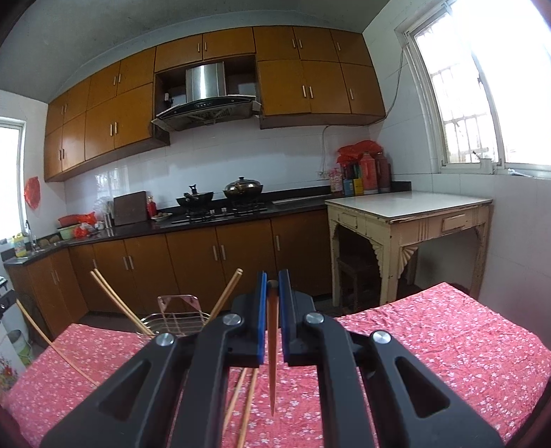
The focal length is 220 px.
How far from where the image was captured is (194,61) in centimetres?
131.0

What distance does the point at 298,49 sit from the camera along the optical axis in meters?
1.378

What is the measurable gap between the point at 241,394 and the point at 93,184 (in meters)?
2.472

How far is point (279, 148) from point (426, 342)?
71.69 inches

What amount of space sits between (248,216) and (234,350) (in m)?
1.330

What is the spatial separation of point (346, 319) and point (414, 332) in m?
0.167

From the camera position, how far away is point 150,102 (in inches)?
52.34

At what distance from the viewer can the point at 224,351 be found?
0.206 ft

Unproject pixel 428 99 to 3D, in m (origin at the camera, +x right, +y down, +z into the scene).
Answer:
(1.098, -0.888, 1.071)

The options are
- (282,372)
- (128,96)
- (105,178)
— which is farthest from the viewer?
(105,178)

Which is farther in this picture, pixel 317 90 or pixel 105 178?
pixel 105 178

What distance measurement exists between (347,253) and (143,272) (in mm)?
1441

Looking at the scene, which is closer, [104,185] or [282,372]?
[282,372]

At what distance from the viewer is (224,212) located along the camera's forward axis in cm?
151.8

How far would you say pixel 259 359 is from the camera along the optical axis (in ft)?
0.213

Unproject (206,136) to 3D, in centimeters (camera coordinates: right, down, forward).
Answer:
(-61.6, -78.9, 177.2)

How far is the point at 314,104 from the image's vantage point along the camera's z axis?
148.2 centimetres

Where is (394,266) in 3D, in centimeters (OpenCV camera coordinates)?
(43.6, 15.7, 70.1)

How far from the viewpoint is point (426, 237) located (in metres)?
0.694

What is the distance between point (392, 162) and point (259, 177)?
3.937ft

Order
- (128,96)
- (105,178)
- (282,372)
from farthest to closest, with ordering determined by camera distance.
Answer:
(105,178)
(128,96)
(282,372)

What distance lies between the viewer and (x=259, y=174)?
188.3 centimetres

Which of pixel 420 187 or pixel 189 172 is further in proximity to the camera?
pixel 189 172
